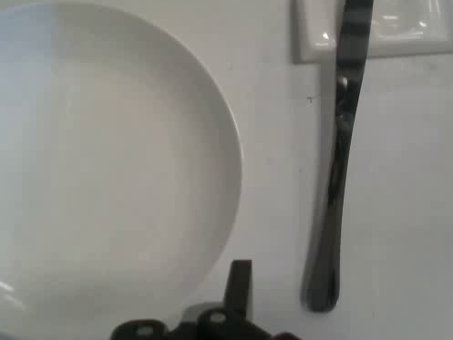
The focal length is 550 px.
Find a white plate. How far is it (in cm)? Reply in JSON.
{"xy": [88, 170], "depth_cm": 30.0}
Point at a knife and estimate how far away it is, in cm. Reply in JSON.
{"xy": [335, 197], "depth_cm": 30.7}
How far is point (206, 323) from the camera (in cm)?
12.7
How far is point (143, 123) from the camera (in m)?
0.301
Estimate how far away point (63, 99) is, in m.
0.298
